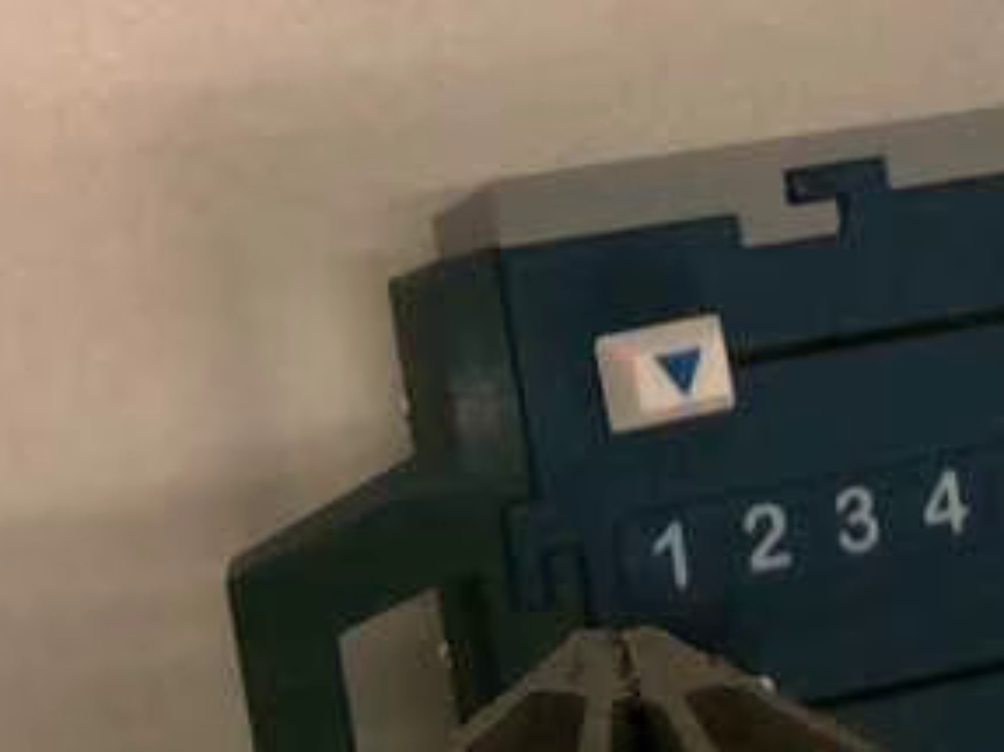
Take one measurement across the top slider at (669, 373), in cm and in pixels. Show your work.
Physical size ≈ 2.0 cm
Endpoints: (600, 387), (730, 361)
Size in the image = √((730 − 600)² + (387 − 361)²) = 133 px
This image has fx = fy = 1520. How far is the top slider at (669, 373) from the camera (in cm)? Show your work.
Depth = focal length × physical size ÷ size in the image = 1520 × 2.0 ÷ 133 = 22.9 cm
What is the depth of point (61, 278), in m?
0.298
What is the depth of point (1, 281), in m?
0.296
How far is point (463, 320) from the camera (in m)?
0.227
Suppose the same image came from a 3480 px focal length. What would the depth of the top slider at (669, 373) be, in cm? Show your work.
Depth = focal length × physical size ÷ size in the image = 3480 × 2.0 ÷ 133 = 52.3 cm
